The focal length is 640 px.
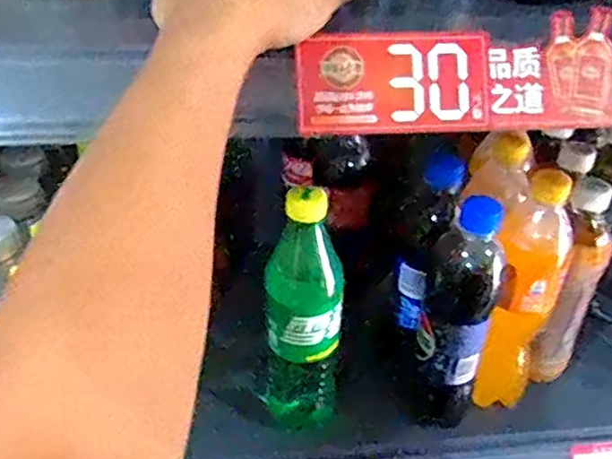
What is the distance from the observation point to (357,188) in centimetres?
59.7

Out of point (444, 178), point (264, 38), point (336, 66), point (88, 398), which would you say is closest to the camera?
point (88, 398)

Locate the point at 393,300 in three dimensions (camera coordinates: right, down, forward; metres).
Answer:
(0.084, 0.068, 0.605)

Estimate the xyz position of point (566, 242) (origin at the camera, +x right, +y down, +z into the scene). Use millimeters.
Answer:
(214, 11, 522)

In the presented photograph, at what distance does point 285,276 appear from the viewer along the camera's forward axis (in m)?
0.498

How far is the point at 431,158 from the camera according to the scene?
54.0cm

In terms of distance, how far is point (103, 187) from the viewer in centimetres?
22.4

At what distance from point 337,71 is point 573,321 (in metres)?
0.398

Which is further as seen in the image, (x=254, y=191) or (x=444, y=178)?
(x=254, y=191)

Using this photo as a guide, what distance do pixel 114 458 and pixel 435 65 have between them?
0.248 metres

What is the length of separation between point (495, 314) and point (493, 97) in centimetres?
26.0

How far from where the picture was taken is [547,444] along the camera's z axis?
0.590 meters

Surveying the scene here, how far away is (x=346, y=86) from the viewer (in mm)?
333

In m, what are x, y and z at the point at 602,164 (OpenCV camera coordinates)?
(0.311, -0.068, 0.670)

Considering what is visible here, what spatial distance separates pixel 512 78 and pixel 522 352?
32.8 centimetres

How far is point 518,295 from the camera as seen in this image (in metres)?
0.524

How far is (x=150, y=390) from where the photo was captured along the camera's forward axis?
21.2 cm

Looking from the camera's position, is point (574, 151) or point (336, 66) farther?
point (574, 151)

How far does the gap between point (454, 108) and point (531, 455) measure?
1.293ft

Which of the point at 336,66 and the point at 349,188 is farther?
the point at 349,188

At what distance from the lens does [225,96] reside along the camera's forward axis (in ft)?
0.862

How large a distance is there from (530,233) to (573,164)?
98 millimetres

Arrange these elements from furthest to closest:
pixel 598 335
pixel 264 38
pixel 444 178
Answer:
pixel 598 335 → pixel 444 178 → pixel 264 38
